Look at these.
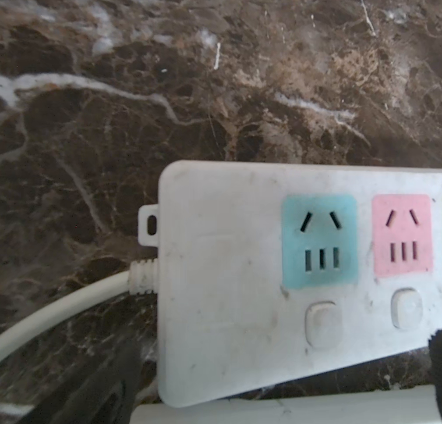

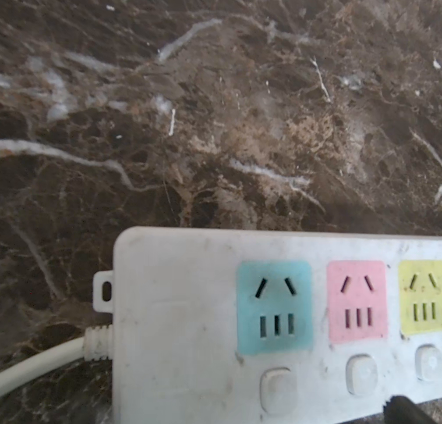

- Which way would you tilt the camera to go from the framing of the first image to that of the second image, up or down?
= up
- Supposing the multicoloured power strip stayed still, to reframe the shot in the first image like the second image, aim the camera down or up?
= up
